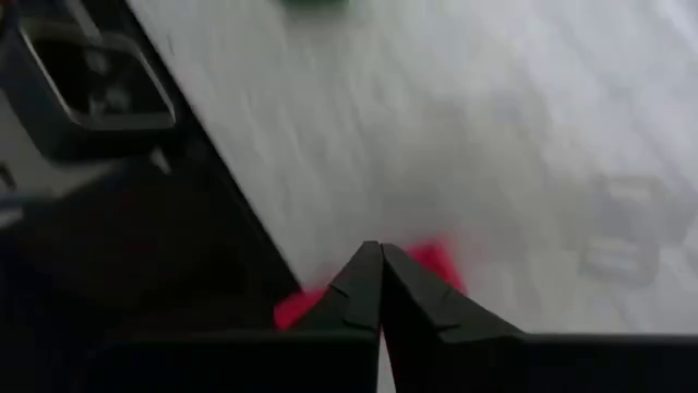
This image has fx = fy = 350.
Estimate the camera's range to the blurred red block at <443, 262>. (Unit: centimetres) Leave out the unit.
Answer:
13.6
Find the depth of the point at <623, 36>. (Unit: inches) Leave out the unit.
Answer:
4.1
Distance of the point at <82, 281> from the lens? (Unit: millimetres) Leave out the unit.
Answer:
180
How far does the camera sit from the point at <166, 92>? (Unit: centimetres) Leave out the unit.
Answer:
16.2
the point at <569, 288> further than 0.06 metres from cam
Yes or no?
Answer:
Yes.
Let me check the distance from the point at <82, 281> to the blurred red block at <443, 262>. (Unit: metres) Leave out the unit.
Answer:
0.177
